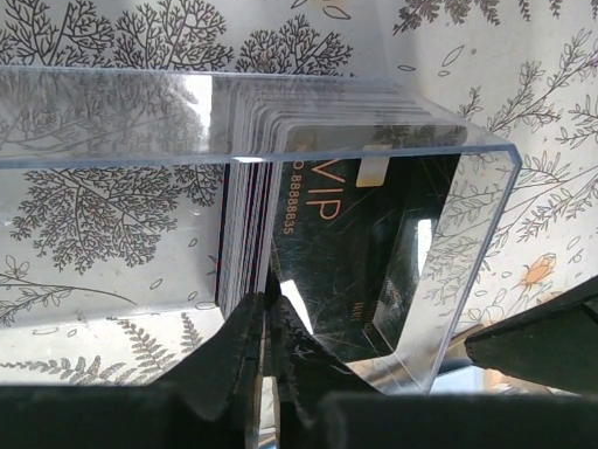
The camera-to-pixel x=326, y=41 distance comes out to 6.3 inches.
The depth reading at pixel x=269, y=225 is 5.6 inches.
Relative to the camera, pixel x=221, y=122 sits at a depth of 5.2 inches.
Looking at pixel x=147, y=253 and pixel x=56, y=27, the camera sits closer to pixel x=56, y=27.
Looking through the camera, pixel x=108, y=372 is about 7.7 inches away.
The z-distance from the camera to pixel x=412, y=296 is 6.8 inches.
